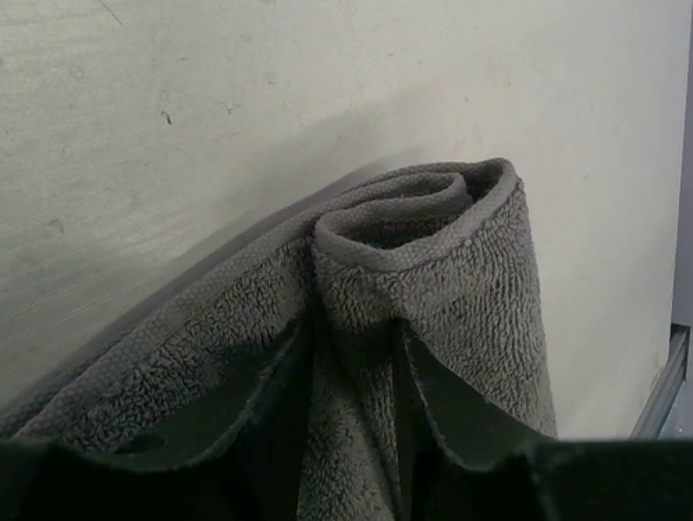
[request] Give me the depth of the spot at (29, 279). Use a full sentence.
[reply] From the viewpoint of this photo, the spot at (29, 279) is 0.107m away.
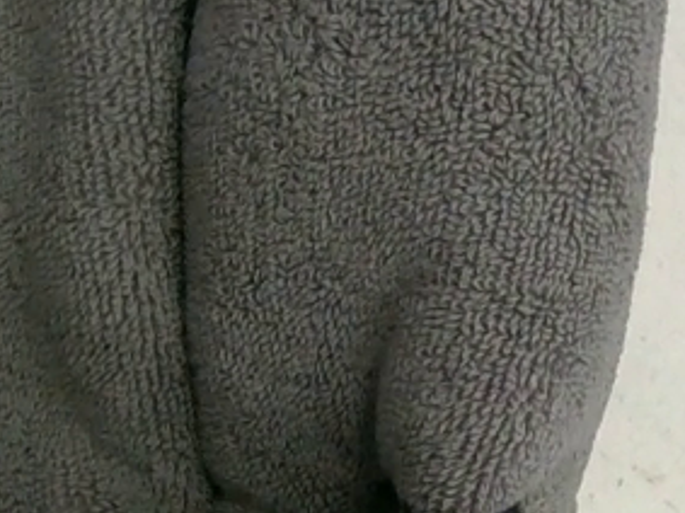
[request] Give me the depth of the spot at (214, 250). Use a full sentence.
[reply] From the viewpoint of this photo, the spot at (214, 250) is 0.136m away.
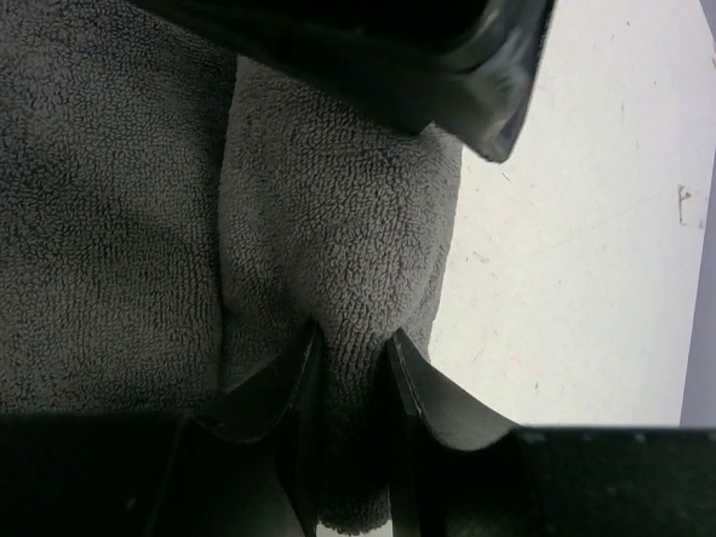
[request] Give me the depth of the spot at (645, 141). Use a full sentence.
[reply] From the viewpoint of this photo, the spot at (645, 141) is 0.459m away.
